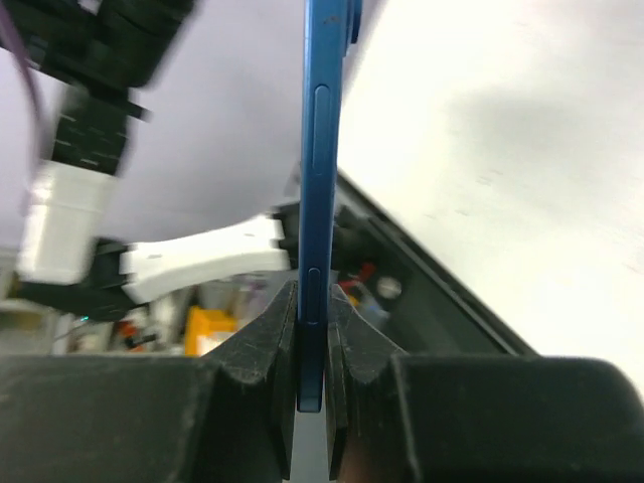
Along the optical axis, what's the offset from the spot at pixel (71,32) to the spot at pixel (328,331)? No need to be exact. roughly -170 millimeters
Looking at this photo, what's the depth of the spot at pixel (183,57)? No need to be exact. roughly 630 millimeters
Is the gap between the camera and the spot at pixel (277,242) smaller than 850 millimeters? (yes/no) yes
